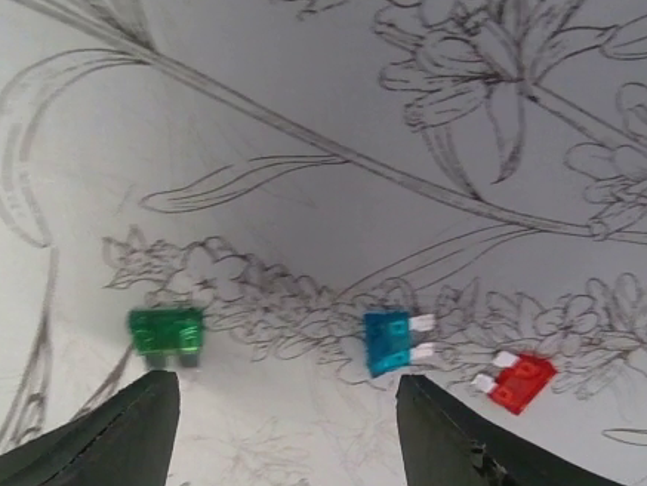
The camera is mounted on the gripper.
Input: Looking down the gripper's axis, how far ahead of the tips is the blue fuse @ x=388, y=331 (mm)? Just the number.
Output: 15
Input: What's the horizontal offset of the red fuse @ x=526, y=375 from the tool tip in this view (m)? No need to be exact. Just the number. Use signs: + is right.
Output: 0.07
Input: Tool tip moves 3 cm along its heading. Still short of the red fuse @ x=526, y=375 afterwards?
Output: Nope
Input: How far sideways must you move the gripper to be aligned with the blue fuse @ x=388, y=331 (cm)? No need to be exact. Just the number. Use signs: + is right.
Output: 3
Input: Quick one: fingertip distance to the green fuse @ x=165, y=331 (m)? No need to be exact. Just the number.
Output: 0.03
